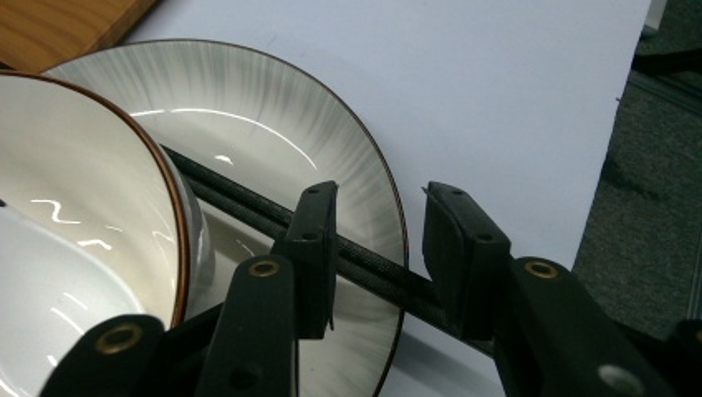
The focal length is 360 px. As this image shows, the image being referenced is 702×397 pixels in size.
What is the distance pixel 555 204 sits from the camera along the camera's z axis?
0.163 m

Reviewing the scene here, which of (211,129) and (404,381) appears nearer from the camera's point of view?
(404,381)

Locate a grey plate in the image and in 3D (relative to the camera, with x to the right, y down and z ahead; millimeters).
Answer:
[274, 106], at (-33, -39, 155)

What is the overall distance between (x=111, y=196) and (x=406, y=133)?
123 mm

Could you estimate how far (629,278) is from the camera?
73.6cm

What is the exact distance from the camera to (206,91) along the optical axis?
0.159 meters

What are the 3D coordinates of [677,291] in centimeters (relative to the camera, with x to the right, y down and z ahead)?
(67.0, 19.2, 73.2)

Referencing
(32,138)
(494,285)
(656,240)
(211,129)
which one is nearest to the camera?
(494,285)

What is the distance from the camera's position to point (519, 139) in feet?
0.570

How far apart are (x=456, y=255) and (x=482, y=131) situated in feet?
0.376

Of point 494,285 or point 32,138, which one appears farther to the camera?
point 32,138

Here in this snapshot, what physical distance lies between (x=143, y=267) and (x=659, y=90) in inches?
46.63

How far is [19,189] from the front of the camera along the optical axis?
0.348 ft

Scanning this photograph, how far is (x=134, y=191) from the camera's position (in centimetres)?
11.9

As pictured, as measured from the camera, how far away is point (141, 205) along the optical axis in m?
0.122

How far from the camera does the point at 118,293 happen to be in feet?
0.371

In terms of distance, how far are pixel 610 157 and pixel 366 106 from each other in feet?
2.875

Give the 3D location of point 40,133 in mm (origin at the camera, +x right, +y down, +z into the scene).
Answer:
(-87, -18, 100)
